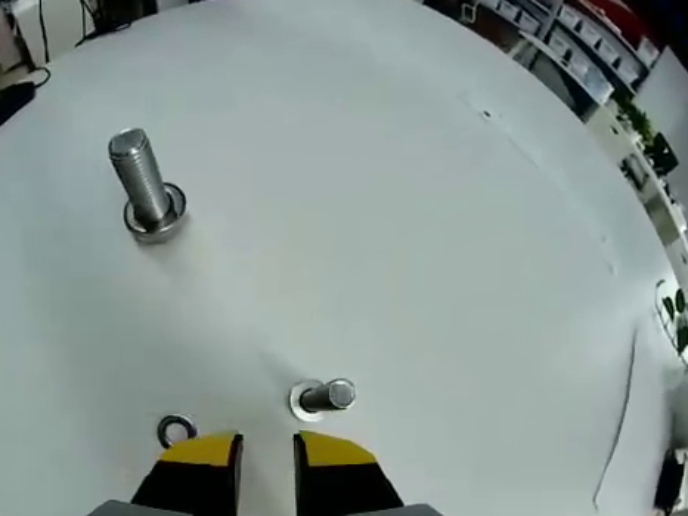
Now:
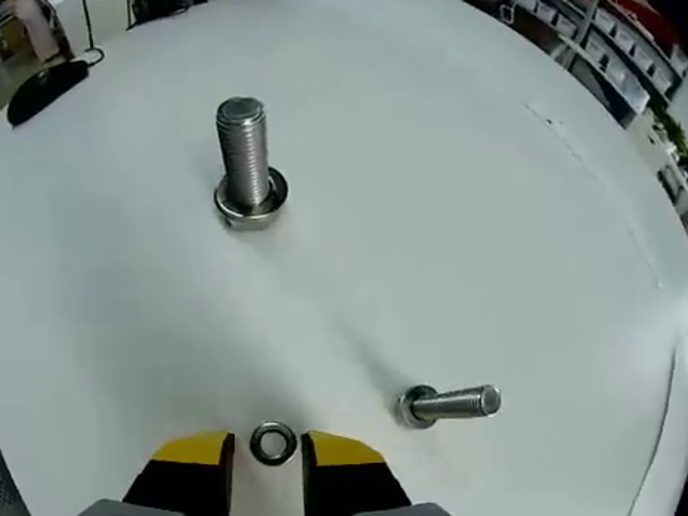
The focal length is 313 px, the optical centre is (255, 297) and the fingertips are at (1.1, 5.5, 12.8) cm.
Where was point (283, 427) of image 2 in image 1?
[186, 419]
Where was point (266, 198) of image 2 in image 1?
[166, 213]
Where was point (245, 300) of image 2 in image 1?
[152, 307]
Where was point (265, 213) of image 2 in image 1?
[166, 227]
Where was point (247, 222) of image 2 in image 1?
[152, 237]
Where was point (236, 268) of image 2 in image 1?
[146, 279]
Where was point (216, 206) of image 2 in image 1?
[125, 224]
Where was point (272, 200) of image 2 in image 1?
[172, 214]
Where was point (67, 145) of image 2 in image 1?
[12, 168]
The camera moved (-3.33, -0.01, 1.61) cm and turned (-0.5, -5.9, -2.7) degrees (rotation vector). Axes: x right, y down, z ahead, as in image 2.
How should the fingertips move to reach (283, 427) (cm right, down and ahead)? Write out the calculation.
Same point in image 1: (186, 419)
Lens distortion: too large to triangulate
Depth ≈ 12.4 cm
Right of the camera ≈ 1.2 cm
Down from the camera ≈ 5.5 cm
Offset = (right, down, depth) − fingertips = (1.2, 5.5, 12.4) − (1.1, 5.5, 12.8) = (0.1, 0.0, -0.4) cm
Between the fingers? yes
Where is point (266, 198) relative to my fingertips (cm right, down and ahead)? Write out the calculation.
Same point in image 1: (166, 213)
Lens distortion: too large to triangulate
Depth ≈ 14.5 cm
Right of the camera = (x − centre x) × depth ÷ focal length = (266 − 255) × 14.5 ÷ 313 = 0.5 cm
Down from the camera = (y − centre y) × depth ÷ focal length = (198 − 297) × 14.5 ÷ 313 = -4.6 cm
Offset = (right, down, depth) − fingertips = (0.5, -4.6, 14.5) − (1.1, 5.5, 12.8) = (-0.6, -10.1, 1.7) cm
Between the fingers? no
